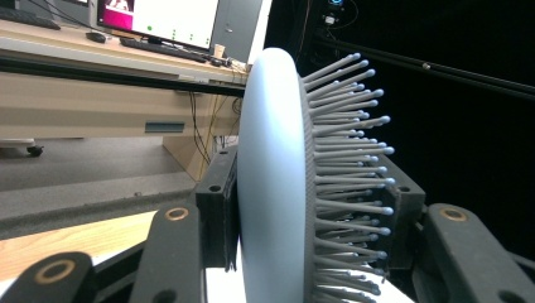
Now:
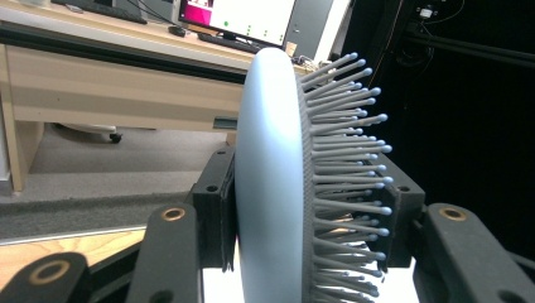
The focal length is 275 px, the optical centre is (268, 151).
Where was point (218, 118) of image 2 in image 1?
[150, 122]
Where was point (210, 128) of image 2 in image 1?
[142, 133]
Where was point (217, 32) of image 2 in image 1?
[141, 36]
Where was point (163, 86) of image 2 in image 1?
[86, 94]
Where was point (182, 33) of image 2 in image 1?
[102, 39]
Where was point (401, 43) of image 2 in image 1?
[313, 46]
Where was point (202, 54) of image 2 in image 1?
[126, 61]
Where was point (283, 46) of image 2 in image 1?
[210, 49]
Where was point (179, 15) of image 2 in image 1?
[98, 20]
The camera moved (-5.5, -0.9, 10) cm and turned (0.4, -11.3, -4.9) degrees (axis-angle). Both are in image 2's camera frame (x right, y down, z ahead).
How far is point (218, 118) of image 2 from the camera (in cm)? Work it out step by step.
Same point in image 1: (150, 122)
Lens distortion: small
Corrected for the turn = (150, 122) rotated by (-0.4, 11.3, 4.9) degrees = (213, 118)
Parallax in x = 213 - 218 = -5 px, too small to triangulate
Depth ≈ 140.9 cm
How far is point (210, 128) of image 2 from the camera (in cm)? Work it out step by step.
Same point in image 1: (142, 133)
Lens distortion: small
Corrected for the turn = (142, 133) rotated by (-0.4, 11.3, 4.9) degrees = (205, 128)
Parallax in x = 205 - 210 = -5 px, too small to triangulate
Depth ≈ 141.9 cm
